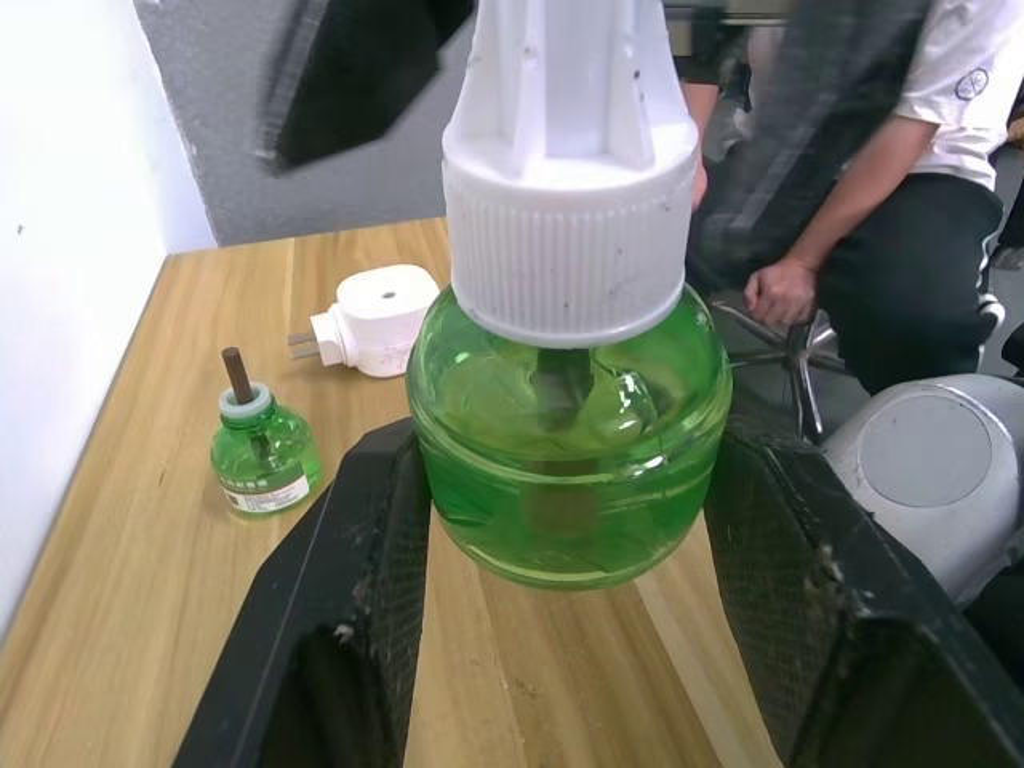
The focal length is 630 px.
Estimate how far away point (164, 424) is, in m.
0.33
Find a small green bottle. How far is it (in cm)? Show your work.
Pixel: (264, 456)
Opposite edges: (228, 348), (281, 509)
Span in pixels = sqrt((281 - 228)**2 + (509 - 348)**2) = 169 px
Actual span ~ 7.4 cm
Depth = focal length * actual span / span in pixels = 630 * 7.4 / 169 = 27.6 cm
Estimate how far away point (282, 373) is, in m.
0.36
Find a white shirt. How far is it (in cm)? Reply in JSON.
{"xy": [965, 76], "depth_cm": 82.9}
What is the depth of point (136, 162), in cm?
46.5
